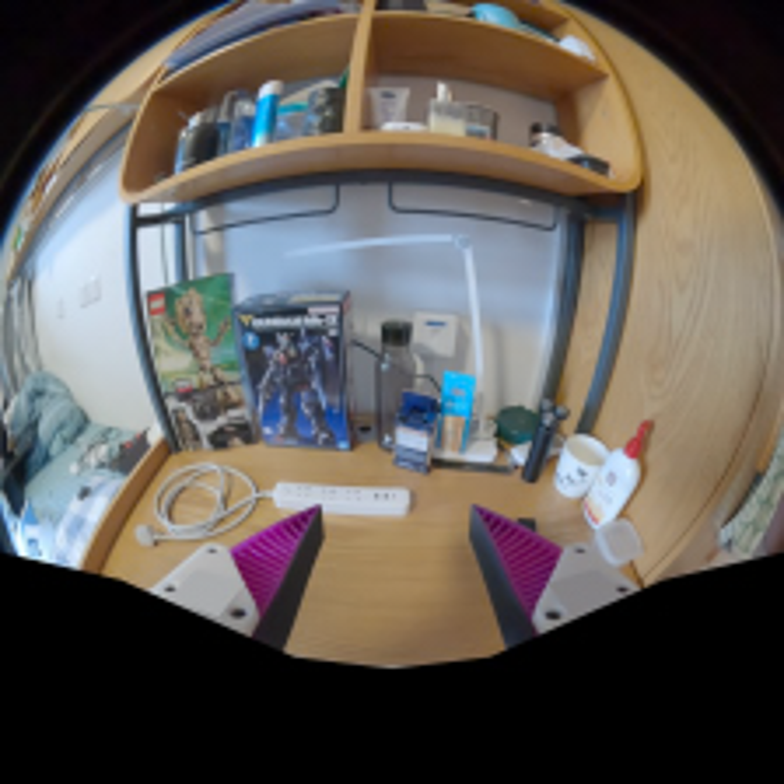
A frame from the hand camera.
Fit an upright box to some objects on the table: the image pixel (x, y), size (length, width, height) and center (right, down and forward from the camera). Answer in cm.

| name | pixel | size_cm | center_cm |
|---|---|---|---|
| white power strip | [383, 502] | [22.4, 3.7, 2.7] | [-8.5, 18.1, 47.2] |

